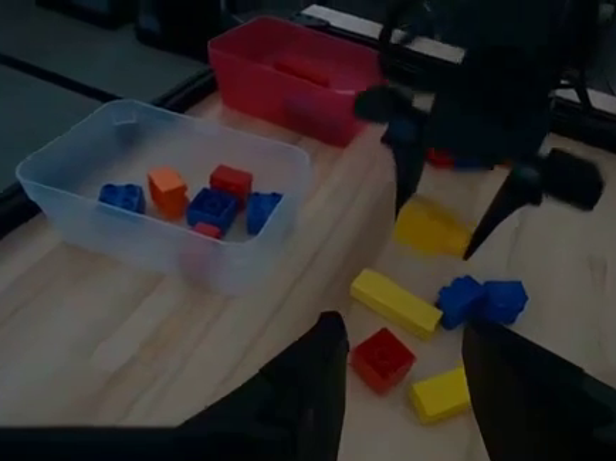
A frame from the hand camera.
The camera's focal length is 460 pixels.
Scanning the photo from top to bottom, which of the blue block at [459, 302] or the small yellow block at [440, 396] would you reach last? Answer in JSON. -> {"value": "the small yellow block"}
If the items were numbered upward starting from the bottom of the picture, which of the blue block at [459, 302] or the small yellow block at [440, 396] gets the smaller number? Answer in JSON. -> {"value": "the small yellow block"}
